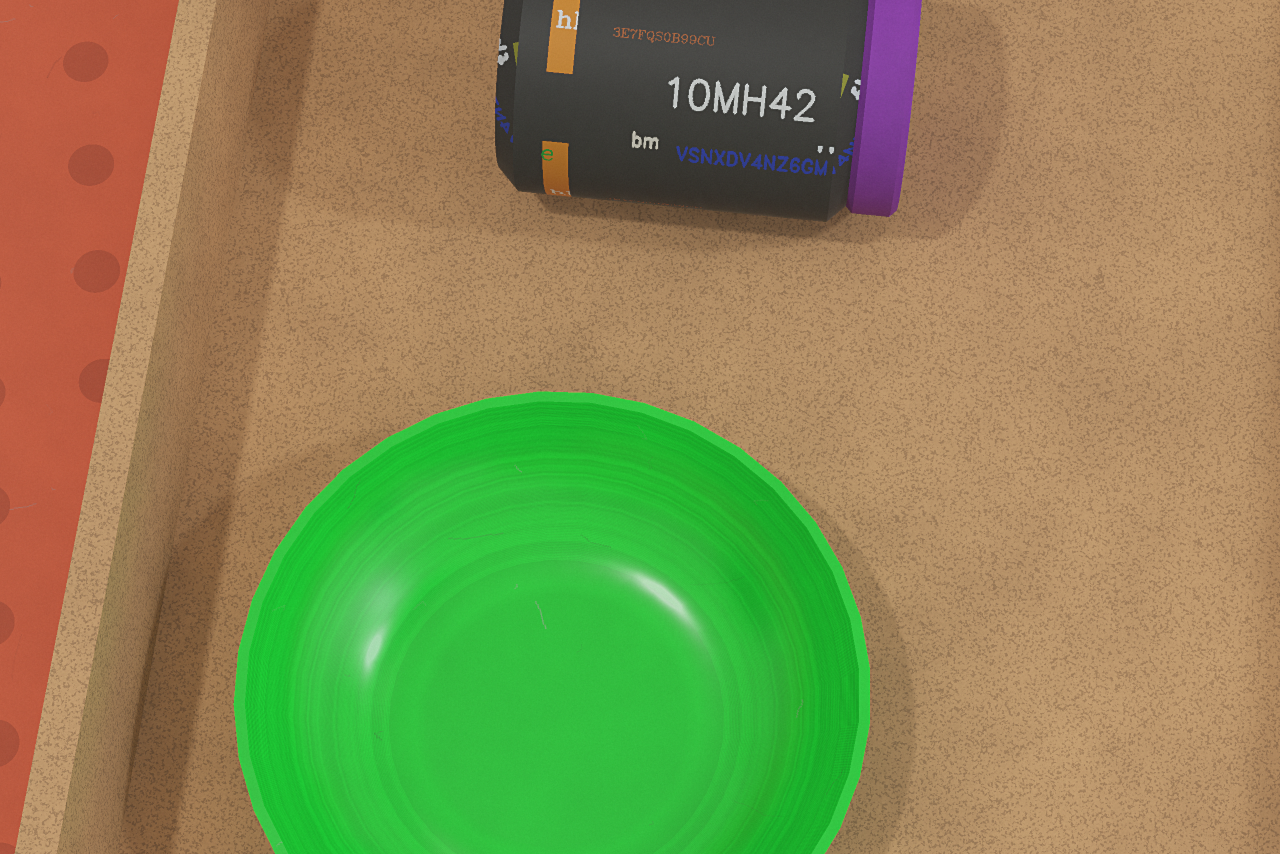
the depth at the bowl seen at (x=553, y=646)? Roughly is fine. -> approx. 83 centimetres
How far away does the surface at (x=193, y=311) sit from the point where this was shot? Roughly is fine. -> approx. 84 centimetres
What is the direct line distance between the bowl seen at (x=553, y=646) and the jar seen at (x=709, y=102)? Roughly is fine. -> approx. 16 centimetres
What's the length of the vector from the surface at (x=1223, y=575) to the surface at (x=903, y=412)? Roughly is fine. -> approx. 10 centimetres
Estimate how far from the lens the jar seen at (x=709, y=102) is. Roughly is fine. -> approx. 81 centimetres
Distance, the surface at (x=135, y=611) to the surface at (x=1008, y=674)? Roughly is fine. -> approx. 25 centimetres
